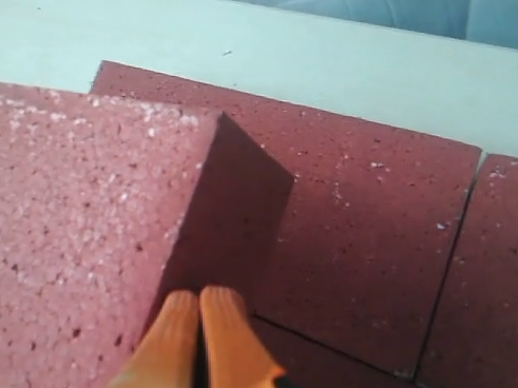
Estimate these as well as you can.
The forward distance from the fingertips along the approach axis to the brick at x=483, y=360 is 8.7 cm.
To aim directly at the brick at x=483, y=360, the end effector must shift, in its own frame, down.
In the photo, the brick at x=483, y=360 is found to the right of the gripper.
